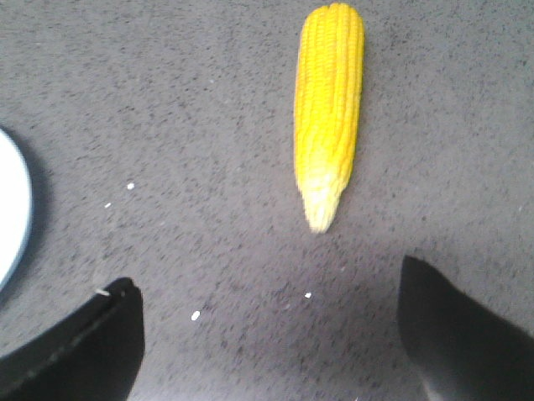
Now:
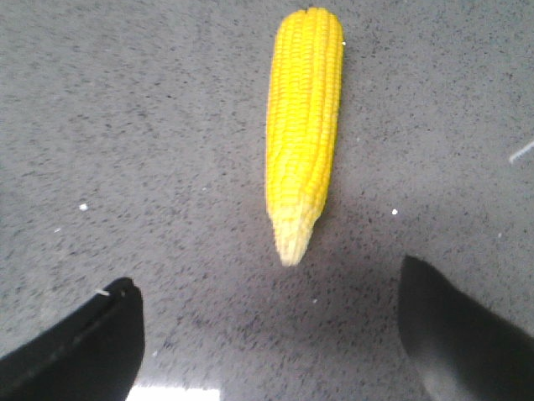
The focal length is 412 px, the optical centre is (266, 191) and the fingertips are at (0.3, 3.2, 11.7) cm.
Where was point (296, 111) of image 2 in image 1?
[322, 92]
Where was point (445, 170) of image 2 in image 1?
[464, 149]
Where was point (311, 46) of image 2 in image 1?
[334, 35]
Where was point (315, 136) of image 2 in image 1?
[339, 113]
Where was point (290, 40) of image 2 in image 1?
[314, 32]
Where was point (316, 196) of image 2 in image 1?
[341, 167]
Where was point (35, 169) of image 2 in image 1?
[88, 153]
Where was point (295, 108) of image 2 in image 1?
[321, 89]
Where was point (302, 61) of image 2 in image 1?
[326, 49]
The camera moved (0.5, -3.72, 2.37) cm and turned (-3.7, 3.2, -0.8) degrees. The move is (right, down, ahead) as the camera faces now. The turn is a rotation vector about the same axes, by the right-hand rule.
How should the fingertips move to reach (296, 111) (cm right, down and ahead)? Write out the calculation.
Match in image 1: (322, 92)
Lens distortion: small
Corrected for the turn = (322, 92) rotated by (3.7, -3.2, 0.8) degrees = (301, 65)
Shift in y = 65 - 111 = -46 px
Pixels from centre = 65 - 191 = -126 px
Depth = (focal length · move down - pixels from centre · move ahead) / shift = (412 · (-3.72) - (-126) · 2.37) / (-46) = (-1532.64 - (-298.62)) / (-46) = -1234.02 / (-46) = 26.8 cm
Right of the camera = (x - centre x) · depth / focal length = (296 - 266) · 26.8 / 412 = 2.0 cm
Down from the camera = (y - centre y) · depth / focal length = (111 - 191) · 26.8 / 412 = -5.2 cm
From the fingertips = (right, down, depth) - fingertips = (2.0, -5.2, 26.8) - (0.3, 3.2, 11.7) = (1.7, -8.4, 15.1) cm
Would closing now pinch that exact spot? no
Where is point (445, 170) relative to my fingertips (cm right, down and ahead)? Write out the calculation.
Match in image 1: (464, 149)
Lens distortion: small
Corrected for the turn = (464, 149) rotated by (3.7, -3.2, 0.8) degrees = (439, 126)
Shift in y = 126 - 170 = -44 px
Pixels from centre = 126 - 191 = -65 px
Depth = (focal length · move down - pixels from centre · move ahead) / shift = (412 · (-3.72) - (-65) · 2.37) / (-44) = (-1532.64 - (-154.05)) / (-44) = -1378.59 / (-44) = 31.3 cm
Right of the camera = (x - centre x) · depth / focal length = (445 - 266) · 31.3 / 412 = 13.6 cm
Down from the camera = (y - centre y) · depth / focal length = (170 - 191) · 31.3 / 412 = -1.6 cm
From the fingertips = (right, down, depth) - fingertips = (13.6, -1.6, 31.3) - (0.3, 3.2, 11.7) = (13.3, -4.8, 19.6) cm
Would closing now pinch that exact spot? no
